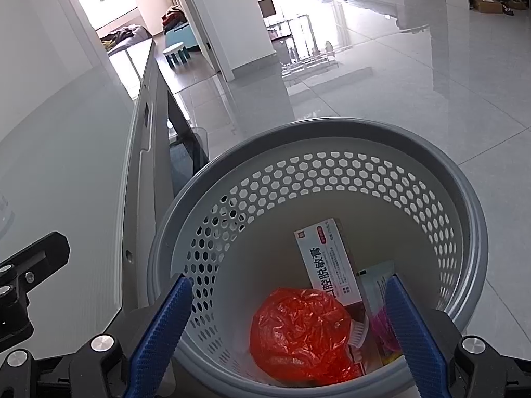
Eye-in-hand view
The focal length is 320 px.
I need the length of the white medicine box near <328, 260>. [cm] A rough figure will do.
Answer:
10
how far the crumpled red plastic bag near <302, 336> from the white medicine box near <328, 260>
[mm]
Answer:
90
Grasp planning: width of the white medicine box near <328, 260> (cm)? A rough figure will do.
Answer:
5
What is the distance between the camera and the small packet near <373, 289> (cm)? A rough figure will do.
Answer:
36
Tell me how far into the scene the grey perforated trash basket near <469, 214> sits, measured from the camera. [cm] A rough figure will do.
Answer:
20
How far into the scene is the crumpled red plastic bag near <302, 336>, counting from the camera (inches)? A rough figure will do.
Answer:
12
